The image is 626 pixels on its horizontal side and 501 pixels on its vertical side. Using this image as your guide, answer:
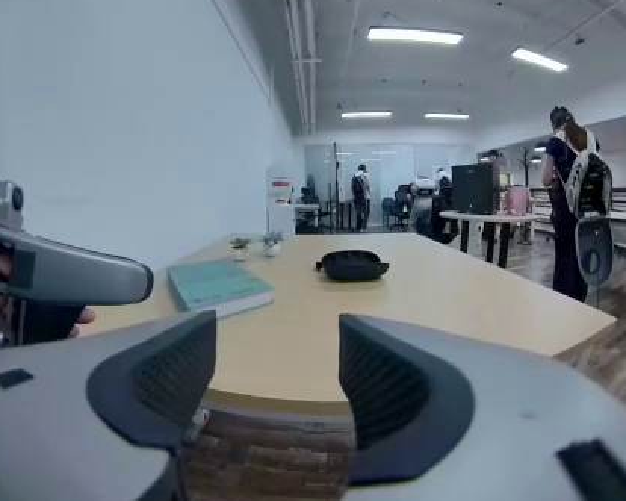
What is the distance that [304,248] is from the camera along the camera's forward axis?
0.923 meters

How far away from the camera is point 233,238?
1.136 metres

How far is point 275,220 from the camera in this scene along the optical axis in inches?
99.61

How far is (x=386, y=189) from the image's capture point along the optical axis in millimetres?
5283

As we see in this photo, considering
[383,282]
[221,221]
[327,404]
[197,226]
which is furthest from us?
[221,221]

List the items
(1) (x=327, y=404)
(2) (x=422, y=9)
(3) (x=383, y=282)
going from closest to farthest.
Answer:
1. (1) (x=327, y=404)
2. (3) (x=383, y=282)
3. (2) (x=422, y=9)

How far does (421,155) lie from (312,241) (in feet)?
17.520

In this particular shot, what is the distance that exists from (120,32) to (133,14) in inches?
4.36

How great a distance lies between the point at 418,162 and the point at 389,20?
3328 millimetres

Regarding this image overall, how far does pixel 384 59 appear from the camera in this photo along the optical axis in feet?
11.498

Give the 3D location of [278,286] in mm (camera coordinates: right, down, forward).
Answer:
(-80, 89, 551)

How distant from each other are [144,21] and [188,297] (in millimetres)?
885

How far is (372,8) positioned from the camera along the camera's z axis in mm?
2124

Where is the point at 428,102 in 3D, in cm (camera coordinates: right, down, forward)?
(310.7, -358.1, 481.2)

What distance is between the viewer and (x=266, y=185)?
7.986 ft

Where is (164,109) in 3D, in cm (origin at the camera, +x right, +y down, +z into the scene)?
(-53.2, -49.4, 60.4)

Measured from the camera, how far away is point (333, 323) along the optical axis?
1.322ft

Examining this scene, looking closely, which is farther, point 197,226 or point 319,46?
point 319,46

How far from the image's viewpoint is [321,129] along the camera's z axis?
5.028 meters

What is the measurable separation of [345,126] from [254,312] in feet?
18.332

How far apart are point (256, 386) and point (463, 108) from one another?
7091 mm

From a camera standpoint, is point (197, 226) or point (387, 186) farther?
point (387, 186)

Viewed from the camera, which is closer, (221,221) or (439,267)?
(439,267)
